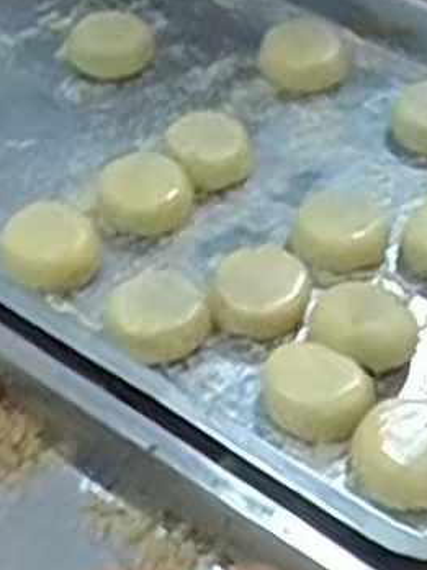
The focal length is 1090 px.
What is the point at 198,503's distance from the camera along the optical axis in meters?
0.472

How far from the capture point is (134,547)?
0.491 m

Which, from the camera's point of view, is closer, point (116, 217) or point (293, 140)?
point (116, 217)

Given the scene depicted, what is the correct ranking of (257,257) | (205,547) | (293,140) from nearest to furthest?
(205,547), (257,257), (293,140)

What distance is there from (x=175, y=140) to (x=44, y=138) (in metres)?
0.098

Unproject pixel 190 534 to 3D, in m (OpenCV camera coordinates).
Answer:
(-0.011, 0.114, 0.488)

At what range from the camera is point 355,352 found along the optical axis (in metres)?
0.575

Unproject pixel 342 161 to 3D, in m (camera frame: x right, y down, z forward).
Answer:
(0.084, -0.080, 0.720)

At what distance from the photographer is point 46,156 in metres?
0.724

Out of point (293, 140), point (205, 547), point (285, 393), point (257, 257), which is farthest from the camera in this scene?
point (293, 140)

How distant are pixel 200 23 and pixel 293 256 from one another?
0.279 m

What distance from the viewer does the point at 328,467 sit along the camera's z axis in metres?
0.540

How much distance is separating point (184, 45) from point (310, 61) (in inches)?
4.05

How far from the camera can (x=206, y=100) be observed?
30.41 inches

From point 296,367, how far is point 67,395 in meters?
0.116

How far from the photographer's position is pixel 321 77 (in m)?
0.770

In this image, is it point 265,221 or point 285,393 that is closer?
point 285,393

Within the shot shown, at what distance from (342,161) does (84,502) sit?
1.031 feet

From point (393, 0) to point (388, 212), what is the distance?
20.1cm

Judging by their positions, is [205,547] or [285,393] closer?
[205,547]

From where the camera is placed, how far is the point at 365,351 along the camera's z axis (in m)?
0.574

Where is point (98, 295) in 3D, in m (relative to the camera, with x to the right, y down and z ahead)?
(-0.066, 0.007, 0.637)

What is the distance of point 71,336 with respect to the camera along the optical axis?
21.65 inches
